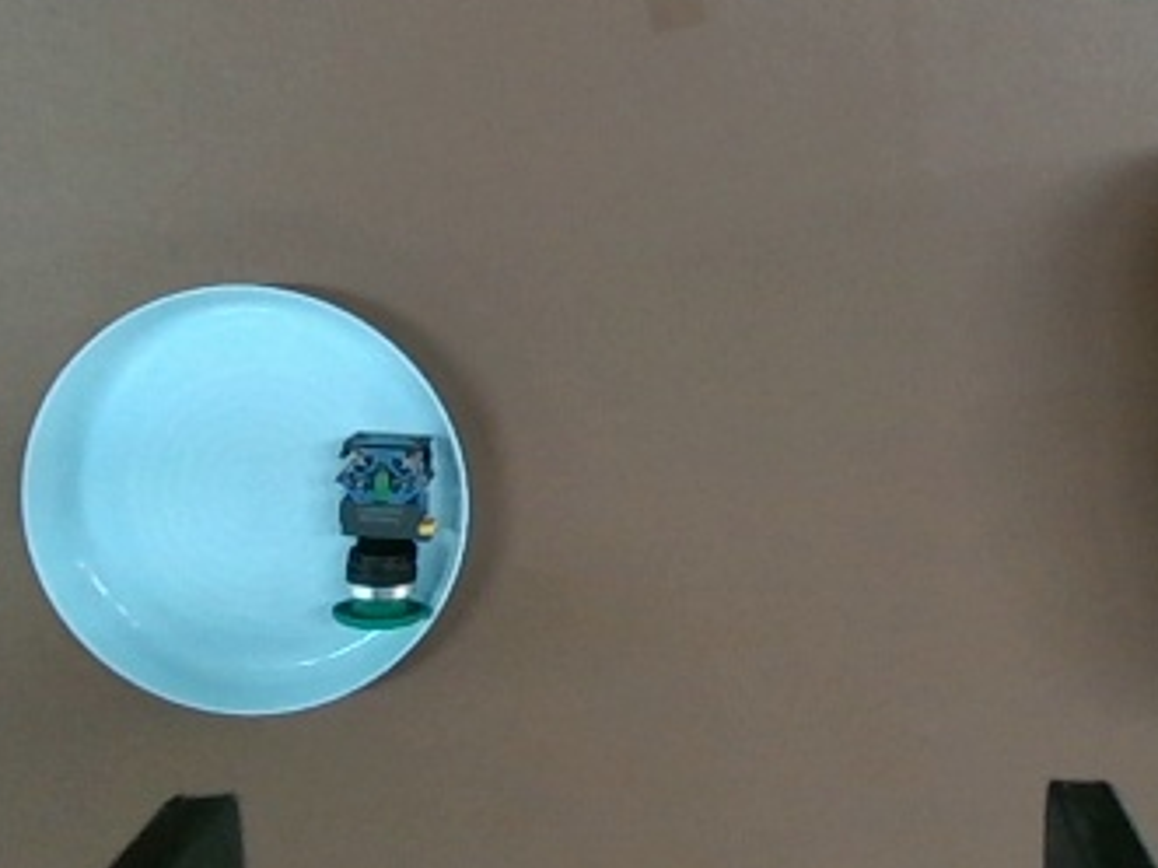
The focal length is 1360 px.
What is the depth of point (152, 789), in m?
0.596
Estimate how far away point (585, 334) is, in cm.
58.4
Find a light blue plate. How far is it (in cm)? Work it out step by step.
Location: (180, 502)
Edge pixels: (22, 500), (467, 500)
Apparent span = 467 − 22 = 445 px
True span ≈ 18.5 cm
Depth = focal length × true span ÷ apparent span = 1360 × 18.5 ÷ 445 = 56.5 cm
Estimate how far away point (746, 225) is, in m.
0.583
